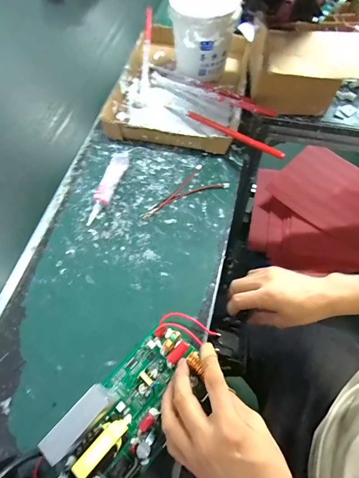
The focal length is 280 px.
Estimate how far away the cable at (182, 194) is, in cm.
44.8
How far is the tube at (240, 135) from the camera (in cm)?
46.1
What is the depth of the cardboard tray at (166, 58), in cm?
55.6
